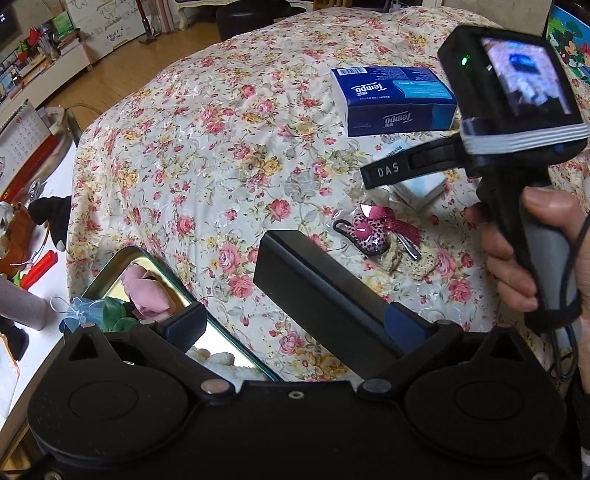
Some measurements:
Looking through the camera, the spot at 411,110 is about 29.2 centimetres away.
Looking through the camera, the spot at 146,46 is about 151.7 centimetres away.
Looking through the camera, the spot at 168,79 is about 43.1 centimetres away.
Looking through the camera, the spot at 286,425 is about 4.9 centimetres away.
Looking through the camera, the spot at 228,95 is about 36.3 centimetres away.
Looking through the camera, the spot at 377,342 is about 17.7 centimetres away.
